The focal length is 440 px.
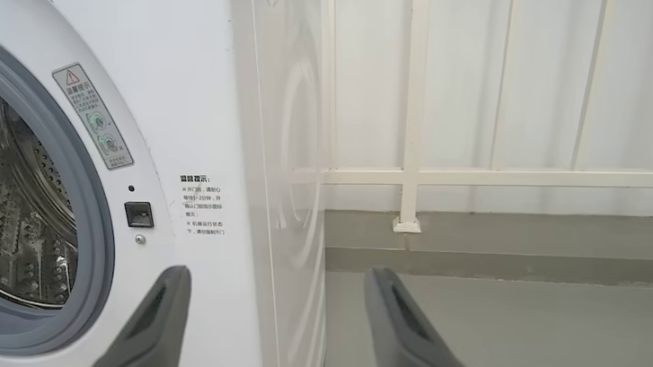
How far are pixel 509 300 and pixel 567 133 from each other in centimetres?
51.3

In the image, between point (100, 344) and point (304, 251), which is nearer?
point (100, 344)

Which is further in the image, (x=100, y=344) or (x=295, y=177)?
(x=295, y=177)

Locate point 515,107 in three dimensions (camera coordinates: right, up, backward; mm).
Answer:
(507, 202, -1325)

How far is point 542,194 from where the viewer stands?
4.690ft

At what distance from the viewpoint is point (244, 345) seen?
357mm

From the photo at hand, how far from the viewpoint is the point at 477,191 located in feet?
4.741

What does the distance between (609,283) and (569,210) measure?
1.013 feet

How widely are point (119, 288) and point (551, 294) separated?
1076mm

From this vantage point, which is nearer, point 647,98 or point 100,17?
point 100,17

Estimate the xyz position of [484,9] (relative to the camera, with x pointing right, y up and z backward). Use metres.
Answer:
(0.402, 0.447, -1.279)

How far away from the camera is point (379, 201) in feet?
4.651

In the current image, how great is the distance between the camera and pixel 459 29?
4.252ft

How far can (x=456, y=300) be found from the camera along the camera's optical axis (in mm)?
1112

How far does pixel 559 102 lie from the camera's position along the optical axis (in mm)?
1310

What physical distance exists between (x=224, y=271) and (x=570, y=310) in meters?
1.008

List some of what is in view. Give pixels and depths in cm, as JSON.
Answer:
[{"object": "white railing", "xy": [416, 65], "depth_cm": 119.5}]

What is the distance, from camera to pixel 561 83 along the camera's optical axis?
1296 mm
